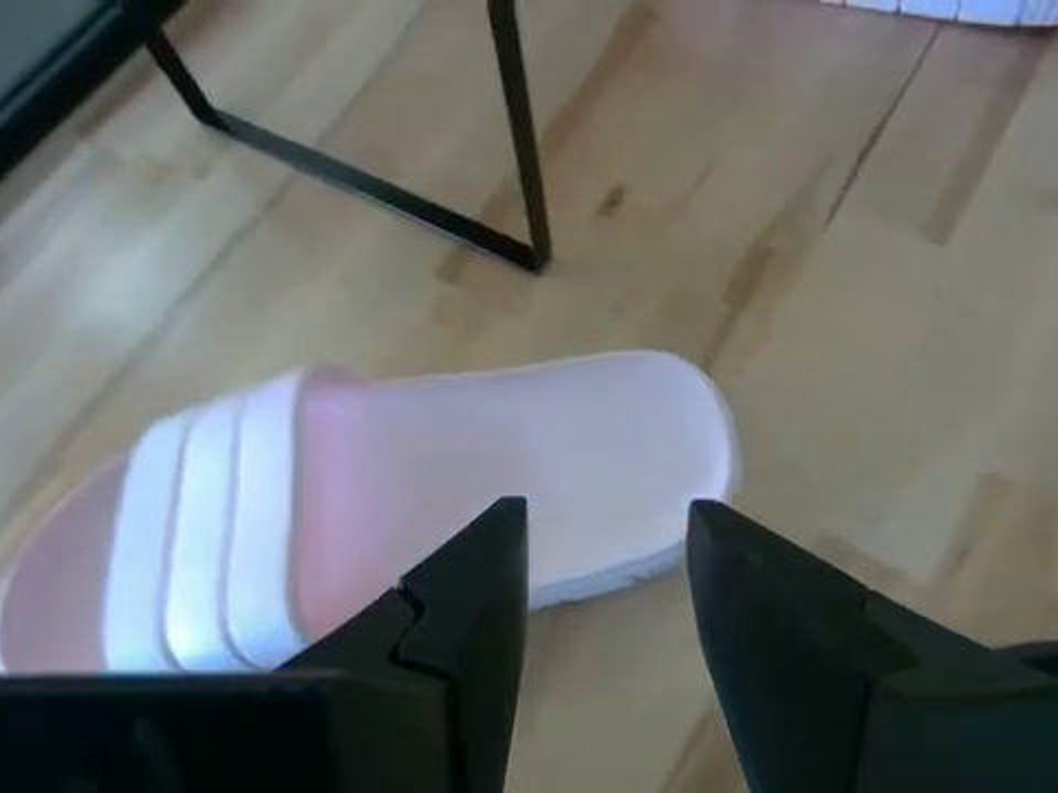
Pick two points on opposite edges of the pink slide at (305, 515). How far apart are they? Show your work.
Real span ≈ 26.7 cm
Edges: (8, 582), (729, 421)
Span in pixels = sqrt((729 - 8)^2 + (582 - 421)^2) = 739 px
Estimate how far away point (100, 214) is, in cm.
34.2
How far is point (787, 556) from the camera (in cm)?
8.3
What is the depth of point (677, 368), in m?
0.265
